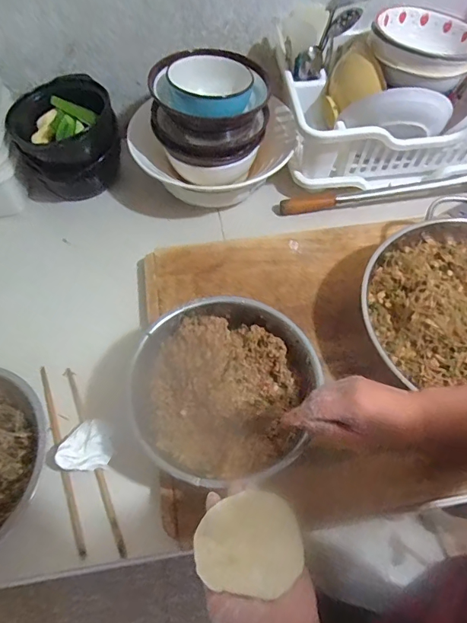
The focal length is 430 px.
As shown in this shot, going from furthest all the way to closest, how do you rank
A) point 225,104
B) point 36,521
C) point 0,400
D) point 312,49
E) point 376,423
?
point 312,49, point 225,104, point 0,400, point 36,521, point 376,423

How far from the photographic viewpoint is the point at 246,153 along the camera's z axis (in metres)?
0.755

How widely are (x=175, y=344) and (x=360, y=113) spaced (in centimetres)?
50.0

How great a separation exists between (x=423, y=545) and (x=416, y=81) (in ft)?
3.851

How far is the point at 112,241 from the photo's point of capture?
81.9cm

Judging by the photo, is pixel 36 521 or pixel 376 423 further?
pixel 36 521

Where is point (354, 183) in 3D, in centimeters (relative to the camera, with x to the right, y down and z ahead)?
(22.5, -23.9, 80.2)

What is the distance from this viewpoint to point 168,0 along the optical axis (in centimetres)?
75.8

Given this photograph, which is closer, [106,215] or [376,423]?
[376,423]

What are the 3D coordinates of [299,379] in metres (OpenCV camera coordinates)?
(0.084, 0.087, 0.551)

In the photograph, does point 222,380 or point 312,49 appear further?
point 312,49

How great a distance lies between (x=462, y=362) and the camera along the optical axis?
1.742ft

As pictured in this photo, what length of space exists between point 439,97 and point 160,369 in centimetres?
61.8

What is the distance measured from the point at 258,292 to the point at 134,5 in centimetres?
55.4

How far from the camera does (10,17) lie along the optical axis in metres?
0.744

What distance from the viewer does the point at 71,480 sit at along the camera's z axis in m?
0.551

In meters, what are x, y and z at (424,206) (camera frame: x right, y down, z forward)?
(0.356, -0.195, 0.800)

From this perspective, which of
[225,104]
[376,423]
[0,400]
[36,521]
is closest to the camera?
[376,423]

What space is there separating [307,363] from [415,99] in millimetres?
467

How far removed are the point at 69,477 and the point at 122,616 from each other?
0.802 m

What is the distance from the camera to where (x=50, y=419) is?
0.587 metres

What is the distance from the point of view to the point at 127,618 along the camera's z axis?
3.631 ft

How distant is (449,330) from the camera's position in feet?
1.771
